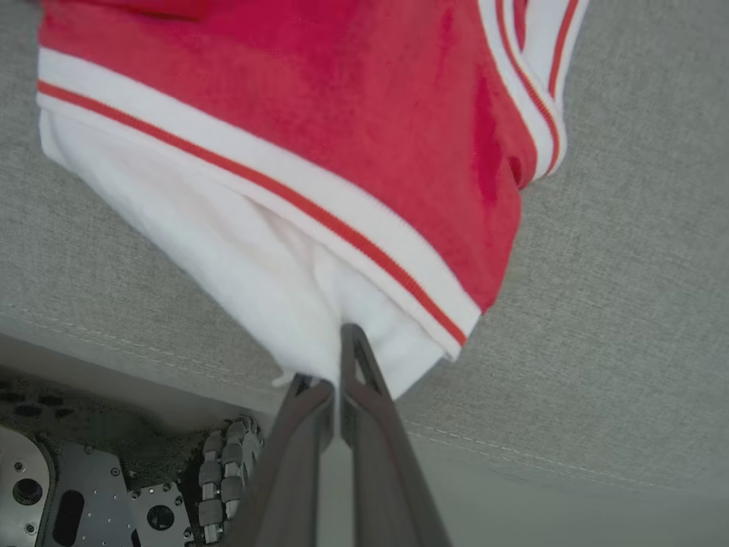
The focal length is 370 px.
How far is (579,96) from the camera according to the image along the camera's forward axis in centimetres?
15.8

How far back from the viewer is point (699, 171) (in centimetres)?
17.2

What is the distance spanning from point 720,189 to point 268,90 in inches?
7.71

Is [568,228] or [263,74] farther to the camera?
[568,228]

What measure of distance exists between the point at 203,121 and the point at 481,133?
9.5 cm

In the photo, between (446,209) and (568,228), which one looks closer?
(446,209)

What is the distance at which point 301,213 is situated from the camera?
122 millimetres

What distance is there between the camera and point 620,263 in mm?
161

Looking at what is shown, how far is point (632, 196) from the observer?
16.3cm

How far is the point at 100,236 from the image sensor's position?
0.124 metres

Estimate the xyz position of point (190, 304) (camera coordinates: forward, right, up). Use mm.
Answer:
(129, -63, -11)

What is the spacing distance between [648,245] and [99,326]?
0.714 ft

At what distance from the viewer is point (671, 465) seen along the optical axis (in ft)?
0.572

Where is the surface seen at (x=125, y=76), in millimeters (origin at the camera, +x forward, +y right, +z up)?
(119, -78, 64)

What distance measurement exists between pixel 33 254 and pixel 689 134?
264 mm

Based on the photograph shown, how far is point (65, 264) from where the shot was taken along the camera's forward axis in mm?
121

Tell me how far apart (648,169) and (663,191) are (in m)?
0.012

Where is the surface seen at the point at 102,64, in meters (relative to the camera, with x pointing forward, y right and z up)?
(0.117, -0.085, 0.068)

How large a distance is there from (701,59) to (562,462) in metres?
0.186

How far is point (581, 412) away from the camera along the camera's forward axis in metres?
0.160

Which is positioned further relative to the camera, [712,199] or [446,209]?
[712,199]
